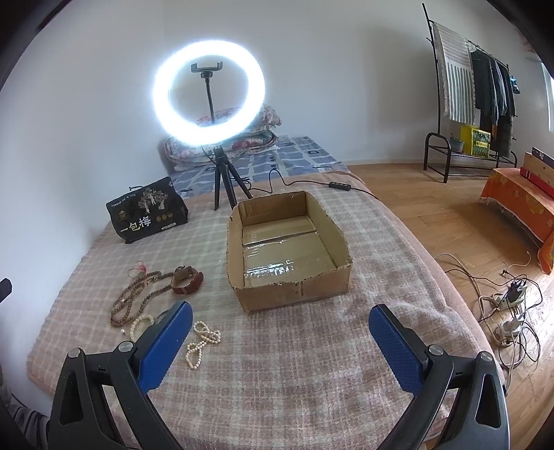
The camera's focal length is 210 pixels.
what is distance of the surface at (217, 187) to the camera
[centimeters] Approx. 57.1 centimeters
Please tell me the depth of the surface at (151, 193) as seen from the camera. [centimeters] Approx. 50.3 centimeters
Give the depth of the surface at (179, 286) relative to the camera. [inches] Approx. 14.2 inches
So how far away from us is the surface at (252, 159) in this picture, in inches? Approx. 45.0 inches
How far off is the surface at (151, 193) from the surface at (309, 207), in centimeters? Approx. 42.5 centimeters
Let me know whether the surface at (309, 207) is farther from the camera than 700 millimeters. No
